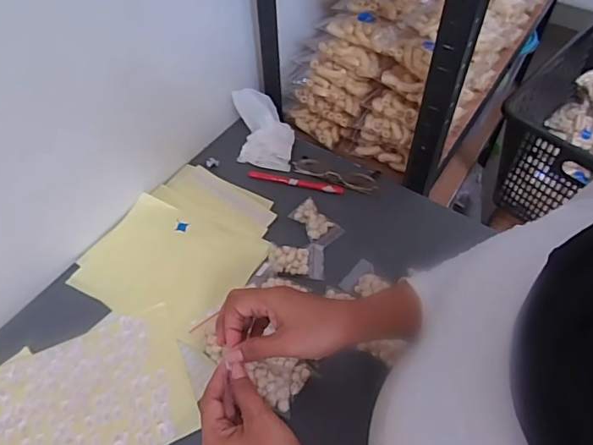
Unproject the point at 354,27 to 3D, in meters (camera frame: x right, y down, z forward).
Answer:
(0.086, -0.287, 0.695)

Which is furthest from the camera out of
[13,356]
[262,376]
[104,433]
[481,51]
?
[481,51]

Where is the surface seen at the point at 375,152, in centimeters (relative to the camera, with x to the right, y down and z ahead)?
(12.7, -11.2, 75.7)

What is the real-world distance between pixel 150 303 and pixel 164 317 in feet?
0.092

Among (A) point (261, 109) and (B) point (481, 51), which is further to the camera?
(A) point (261, 109)

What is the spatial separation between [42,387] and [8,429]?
0.049m

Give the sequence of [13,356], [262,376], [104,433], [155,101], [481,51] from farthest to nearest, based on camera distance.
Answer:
[155,101]
[481,51]
[13,356]
[104,433]
[262,376]

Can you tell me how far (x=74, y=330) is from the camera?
1.926ft

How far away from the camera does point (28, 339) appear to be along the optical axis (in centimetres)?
58.2

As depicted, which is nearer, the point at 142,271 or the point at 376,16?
the point at 142,271

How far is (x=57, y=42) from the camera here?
677 millimetres

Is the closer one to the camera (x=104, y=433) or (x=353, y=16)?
(x=104, y=433)

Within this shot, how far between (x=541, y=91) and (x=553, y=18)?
0.205 m

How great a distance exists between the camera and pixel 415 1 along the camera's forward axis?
0.729m

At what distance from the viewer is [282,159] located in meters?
0.728

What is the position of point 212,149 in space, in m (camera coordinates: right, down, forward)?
(-0.133, -0.116, 0.762)

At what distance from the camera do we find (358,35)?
69.5 centimetres

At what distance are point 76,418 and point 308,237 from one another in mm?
343

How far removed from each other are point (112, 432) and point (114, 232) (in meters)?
0.262

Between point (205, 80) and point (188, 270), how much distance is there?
0.301 m

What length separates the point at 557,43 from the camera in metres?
1.240

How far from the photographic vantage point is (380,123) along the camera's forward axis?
718 mm

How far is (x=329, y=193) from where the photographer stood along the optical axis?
70.0cm
